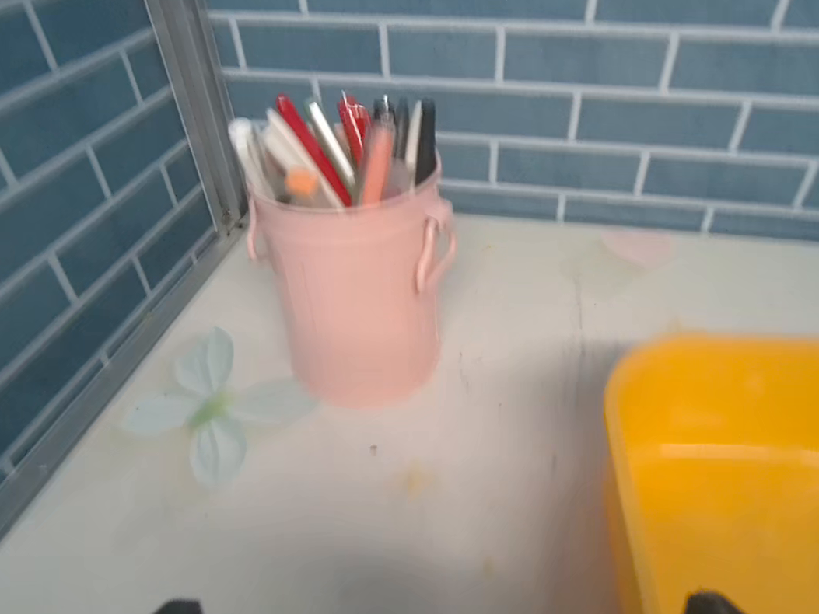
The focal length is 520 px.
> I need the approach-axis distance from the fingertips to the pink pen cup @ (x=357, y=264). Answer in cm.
15.8 cm
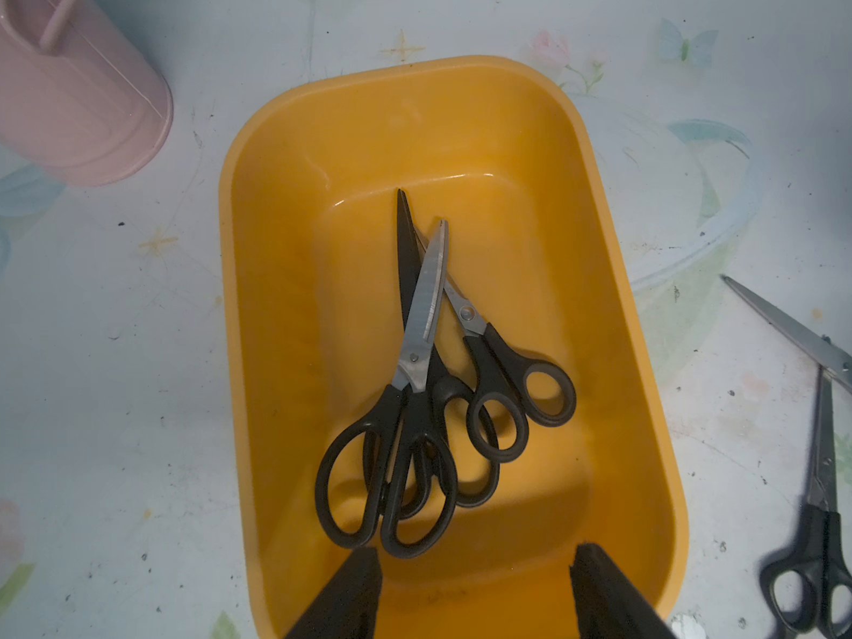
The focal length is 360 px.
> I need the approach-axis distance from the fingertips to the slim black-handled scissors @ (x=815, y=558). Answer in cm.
6.0 cm
